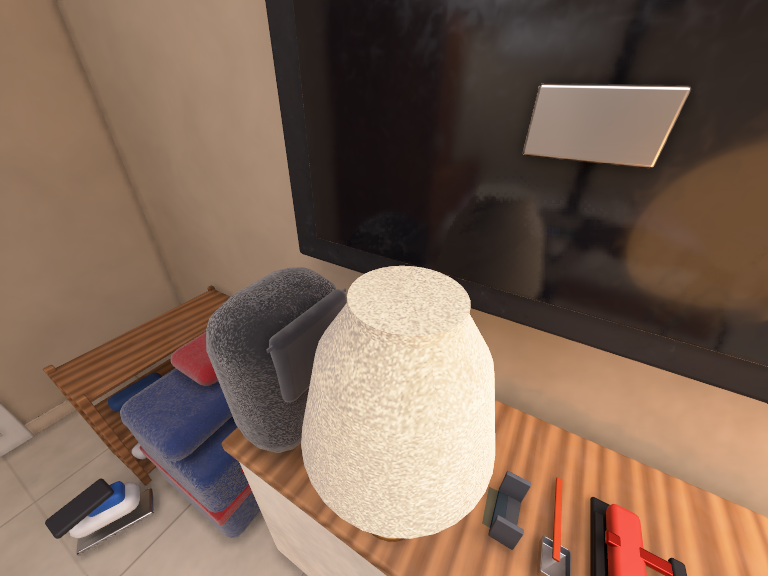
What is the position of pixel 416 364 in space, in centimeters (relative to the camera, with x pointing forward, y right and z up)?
(34.3, 3.7, -8.6)

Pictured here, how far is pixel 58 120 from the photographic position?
1.374 metres

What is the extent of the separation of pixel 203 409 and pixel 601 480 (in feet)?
4.036

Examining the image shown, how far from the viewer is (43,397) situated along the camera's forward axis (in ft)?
5.288

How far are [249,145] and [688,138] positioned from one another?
1.176m

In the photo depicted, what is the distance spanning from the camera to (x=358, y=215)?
768 mm

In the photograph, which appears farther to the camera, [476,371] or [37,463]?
[37,463]

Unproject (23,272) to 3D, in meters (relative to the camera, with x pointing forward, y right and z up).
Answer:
(1.416, -1.679, 0.072)

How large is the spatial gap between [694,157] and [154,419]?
1.514 metres

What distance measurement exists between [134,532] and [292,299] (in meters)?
1.472

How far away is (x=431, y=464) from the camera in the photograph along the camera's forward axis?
0.366 meters

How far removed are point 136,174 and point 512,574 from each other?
7.186 feet

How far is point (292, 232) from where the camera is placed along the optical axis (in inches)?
47.32

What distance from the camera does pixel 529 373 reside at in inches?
37.54

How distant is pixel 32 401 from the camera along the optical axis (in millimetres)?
1578

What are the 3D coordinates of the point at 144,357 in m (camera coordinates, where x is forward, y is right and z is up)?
(1.306, -1.029, -0.298)

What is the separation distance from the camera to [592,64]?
436mm

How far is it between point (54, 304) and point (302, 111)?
5.792ft

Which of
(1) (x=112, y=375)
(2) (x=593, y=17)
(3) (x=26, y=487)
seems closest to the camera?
(2) (x=593, y=17)

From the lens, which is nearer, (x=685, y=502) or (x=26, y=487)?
(x=685, y=502)

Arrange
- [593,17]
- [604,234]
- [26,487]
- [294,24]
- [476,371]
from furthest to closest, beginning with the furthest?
[26,487], [294,24], [604,234], [593,17], [476,371]

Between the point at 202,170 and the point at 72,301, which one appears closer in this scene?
the point at 202,170

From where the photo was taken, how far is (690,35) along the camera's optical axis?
1.251 feet
